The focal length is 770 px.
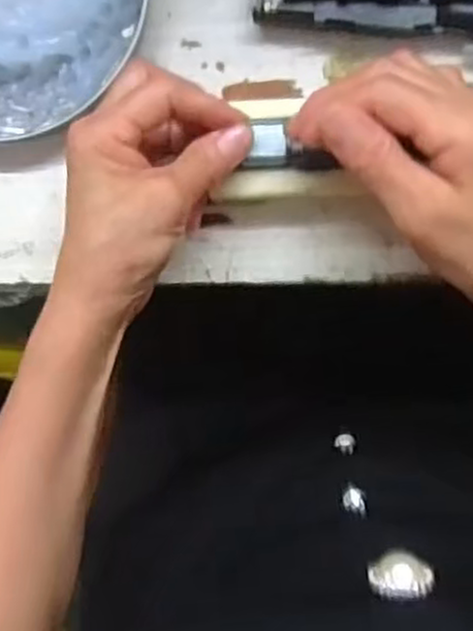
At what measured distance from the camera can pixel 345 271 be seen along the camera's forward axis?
36.8cm

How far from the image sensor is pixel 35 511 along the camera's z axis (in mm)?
323

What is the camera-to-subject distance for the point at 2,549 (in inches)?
12.48

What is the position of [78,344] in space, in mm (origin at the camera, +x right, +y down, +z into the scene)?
(-64, 12, 309)

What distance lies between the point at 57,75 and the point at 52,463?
190 mm

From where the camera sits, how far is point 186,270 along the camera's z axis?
1.219 feet

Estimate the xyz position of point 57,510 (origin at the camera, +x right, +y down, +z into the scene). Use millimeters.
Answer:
(-77, 83, 328)

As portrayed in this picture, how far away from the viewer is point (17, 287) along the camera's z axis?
38.3 cm

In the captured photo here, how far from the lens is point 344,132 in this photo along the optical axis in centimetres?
28.9

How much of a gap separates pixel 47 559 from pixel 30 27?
0.808 ft

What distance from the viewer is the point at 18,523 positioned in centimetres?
32.0

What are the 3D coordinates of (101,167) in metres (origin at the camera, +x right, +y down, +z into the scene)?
(-0.054, -0.060, 0.302)

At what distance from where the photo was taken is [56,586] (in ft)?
1.087

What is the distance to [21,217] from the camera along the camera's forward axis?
0.375 metres
